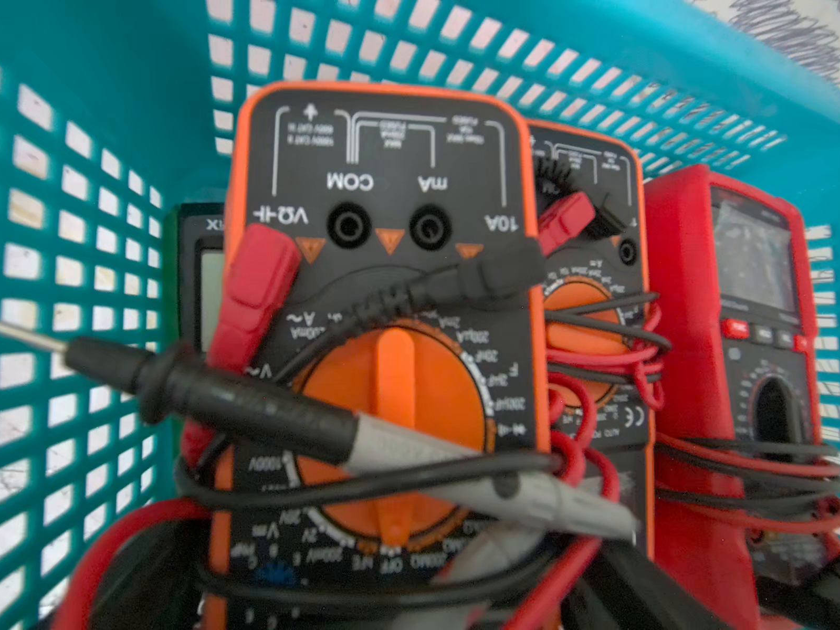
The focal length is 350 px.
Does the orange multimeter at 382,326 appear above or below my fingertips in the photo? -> Above.
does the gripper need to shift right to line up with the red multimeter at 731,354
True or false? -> True.
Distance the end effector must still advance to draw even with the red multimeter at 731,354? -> 50 mm.
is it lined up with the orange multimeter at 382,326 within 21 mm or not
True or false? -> False.
